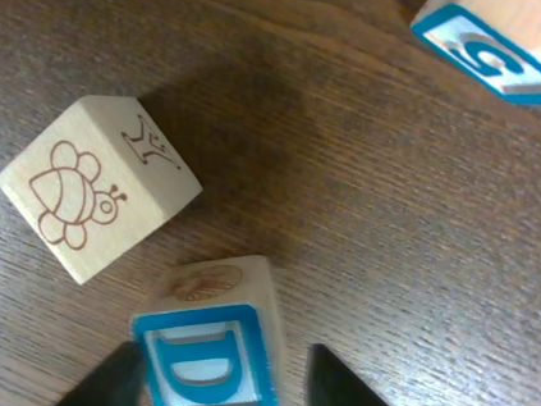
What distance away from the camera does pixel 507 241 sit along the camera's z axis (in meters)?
0.11

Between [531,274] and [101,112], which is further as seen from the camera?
[531,274]

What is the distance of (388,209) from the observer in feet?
0.37

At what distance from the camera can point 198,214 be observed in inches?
4.55

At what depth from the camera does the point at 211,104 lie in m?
0.11

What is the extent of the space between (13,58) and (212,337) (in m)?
0.09

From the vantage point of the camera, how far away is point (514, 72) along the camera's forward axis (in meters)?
0.08

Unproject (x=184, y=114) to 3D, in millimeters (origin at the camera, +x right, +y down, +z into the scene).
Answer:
(-23, -24, 110)

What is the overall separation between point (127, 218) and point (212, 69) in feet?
0.15

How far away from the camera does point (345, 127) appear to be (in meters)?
0.11

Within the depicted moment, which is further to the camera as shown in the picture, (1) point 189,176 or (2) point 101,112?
(1) point 189,176

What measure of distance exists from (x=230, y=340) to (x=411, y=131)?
0.219ft

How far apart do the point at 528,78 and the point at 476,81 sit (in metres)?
0.02

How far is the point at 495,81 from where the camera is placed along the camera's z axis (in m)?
0.09

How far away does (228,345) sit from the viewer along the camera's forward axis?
88 millimetres

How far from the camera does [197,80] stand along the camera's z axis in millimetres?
107

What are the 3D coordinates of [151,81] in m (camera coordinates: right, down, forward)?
(-0.032, -0.032, 0.108)

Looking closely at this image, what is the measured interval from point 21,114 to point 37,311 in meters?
0.06

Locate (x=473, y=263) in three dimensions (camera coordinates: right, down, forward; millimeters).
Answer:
(52, 16, 114)

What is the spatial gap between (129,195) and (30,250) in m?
0.06

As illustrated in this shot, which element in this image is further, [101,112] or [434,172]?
[434,172]
